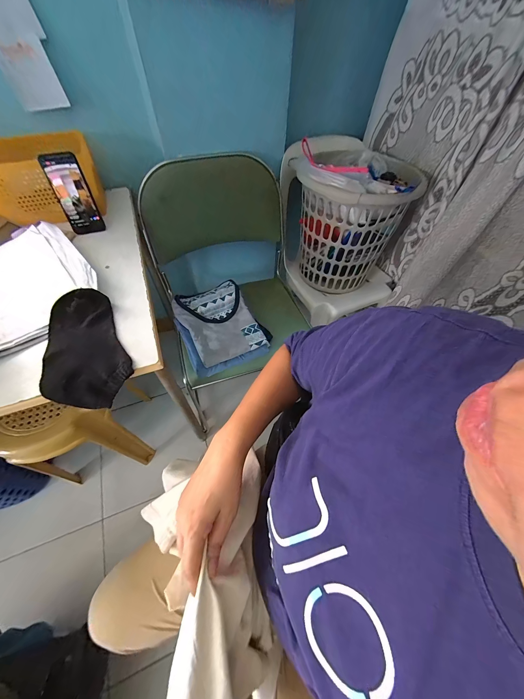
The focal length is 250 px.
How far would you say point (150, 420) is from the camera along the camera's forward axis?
1149 mm

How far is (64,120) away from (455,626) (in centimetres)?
108.5

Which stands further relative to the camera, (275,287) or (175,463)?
(275,287)

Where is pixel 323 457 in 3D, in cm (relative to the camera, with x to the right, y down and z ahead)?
(6.0, 10.5, 24.1)

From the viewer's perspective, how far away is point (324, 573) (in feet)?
0.689

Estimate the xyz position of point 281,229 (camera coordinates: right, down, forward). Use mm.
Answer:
(73, -451, 936)

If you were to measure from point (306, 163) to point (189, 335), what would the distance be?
585 mm

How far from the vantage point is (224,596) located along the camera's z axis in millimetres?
265

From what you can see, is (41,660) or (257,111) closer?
(41,660)

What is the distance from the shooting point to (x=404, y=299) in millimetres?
867

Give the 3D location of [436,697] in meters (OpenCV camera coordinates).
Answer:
(0.107, 0.213, 0.153)

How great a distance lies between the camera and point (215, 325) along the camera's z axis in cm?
73.7

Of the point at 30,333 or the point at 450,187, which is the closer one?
the point at 30,333

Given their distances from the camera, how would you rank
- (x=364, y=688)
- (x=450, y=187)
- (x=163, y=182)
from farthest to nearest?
(x=163, y=182) → (x=450, y=187) → (x=364, y=688)

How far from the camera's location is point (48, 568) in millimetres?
721

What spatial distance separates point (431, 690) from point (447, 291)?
3.062 feet

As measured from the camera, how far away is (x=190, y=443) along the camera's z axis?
1.010 meters

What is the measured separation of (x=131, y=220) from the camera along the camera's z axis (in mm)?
679

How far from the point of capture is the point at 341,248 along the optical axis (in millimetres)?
790

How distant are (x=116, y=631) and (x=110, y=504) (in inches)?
24.87

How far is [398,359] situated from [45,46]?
36.91 inches

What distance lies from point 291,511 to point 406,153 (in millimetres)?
1036

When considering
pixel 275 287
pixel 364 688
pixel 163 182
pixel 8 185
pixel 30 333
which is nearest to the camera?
pixel 364 688
